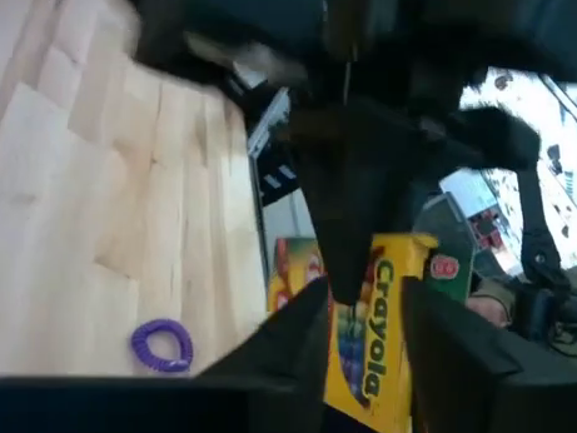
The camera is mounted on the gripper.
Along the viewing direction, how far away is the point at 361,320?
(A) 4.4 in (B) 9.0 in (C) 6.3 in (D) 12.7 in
C
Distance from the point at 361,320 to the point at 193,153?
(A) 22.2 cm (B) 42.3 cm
B
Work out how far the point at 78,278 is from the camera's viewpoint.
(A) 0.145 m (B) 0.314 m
B
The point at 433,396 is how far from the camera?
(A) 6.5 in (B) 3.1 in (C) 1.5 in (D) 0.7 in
B
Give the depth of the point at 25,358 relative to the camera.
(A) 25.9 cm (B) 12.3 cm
A
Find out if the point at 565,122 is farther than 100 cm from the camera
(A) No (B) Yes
B
